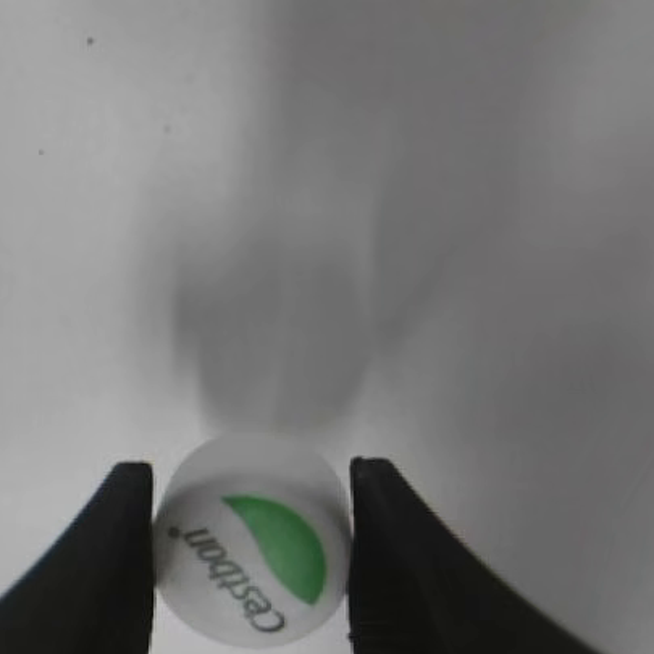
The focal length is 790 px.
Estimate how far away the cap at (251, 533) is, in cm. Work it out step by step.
Real span ≈ 3.0 cm
Edges: (251, 436), (251, 648)
Apparent span = 648 - 436 = 212 px
Depth = focal length · real span / apparent span = 790 · 3.0 / 212 = 11.2 cm
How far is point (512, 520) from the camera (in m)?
0.156
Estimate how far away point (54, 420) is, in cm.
15.3
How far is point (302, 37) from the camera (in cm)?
12.8
